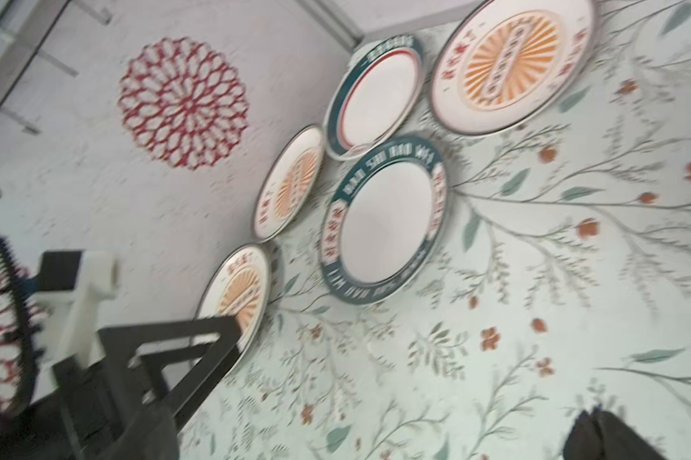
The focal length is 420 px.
If the hand sits mid-frame, which side of it, left or right, has more room to spare because of the orange sunburst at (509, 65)?
left
Quick one, camera's view: which side of the orange sunburst is farther from the gripper, right or left?
right
